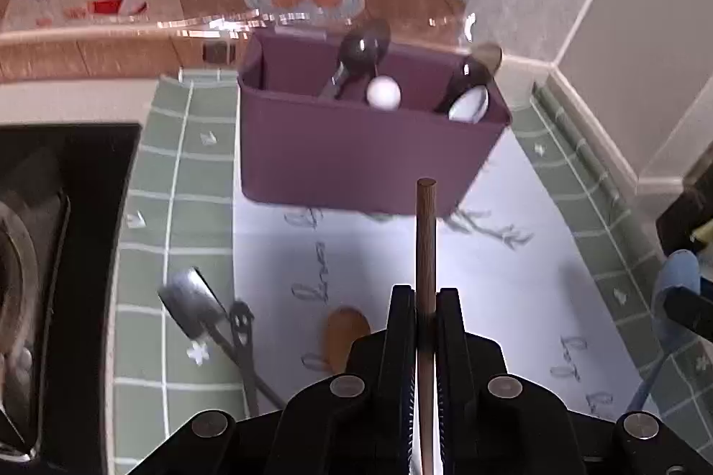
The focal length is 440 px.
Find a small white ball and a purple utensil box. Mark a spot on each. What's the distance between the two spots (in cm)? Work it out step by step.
Small white ball: pixel (382, 93), depth ≈ 27.3 cm
Purple utensil box: pixel (342, 152), depth ≈ 29.6 cm
Gap across the image ≈ 4.6 cm
Depth gap = 29.6 − 27.3 = 2.3 cm
Straight-line distance = √(gap across the image² + depth gap²) = √(4.6² + 2.3²) = 5.1 cm
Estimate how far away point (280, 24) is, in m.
0.396
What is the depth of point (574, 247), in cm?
39.4
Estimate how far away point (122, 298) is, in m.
0.228
